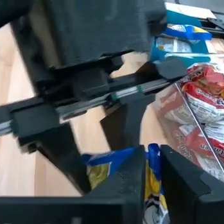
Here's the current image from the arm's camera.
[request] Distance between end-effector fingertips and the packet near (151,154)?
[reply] 1.1cm
